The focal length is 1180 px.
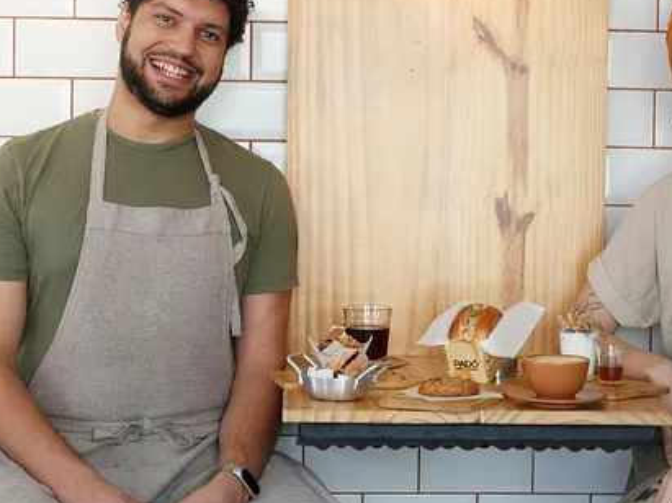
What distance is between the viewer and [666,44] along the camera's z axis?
254cm

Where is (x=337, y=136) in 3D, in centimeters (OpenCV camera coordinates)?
(0, -26, 266)

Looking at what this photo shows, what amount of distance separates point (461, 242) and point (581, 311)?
32 centimetres

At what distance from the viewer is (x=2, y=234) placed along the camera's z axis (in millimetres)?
2329

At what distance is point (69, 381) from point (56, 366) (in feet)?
0.13

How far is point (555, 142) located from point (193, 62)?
837mm

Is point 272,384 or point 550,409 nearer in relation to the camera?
point 550,409

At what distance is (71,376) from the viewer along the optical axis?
2.35m

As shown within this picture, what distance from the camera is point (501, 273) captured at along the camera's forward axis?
105 inches

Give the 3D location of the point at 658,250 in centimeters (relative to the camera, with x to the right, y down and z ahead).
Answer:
(69, 0, 248)

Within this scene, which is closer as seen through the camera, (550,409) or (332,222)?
(550,409)

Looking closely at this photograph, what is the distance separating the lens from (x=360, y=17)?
8.66 feet

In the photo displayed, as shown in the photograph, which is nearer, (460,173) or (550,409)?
(550,409)

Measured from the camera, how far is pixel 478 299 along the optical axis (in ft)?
8.79

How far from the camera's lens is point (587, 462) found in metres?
2.72

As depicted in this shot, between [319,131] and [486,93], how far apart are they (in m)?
0.39

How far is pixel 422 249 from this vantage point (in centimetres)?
267

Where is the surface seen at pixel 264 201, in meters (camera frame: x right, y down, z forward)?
(-0.15, -0.11, 2.52)

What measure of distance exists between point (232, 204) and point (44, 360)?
0.48m

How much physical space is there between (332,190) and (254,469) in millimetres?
669

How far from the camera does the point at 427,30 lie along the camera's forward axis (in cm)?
264
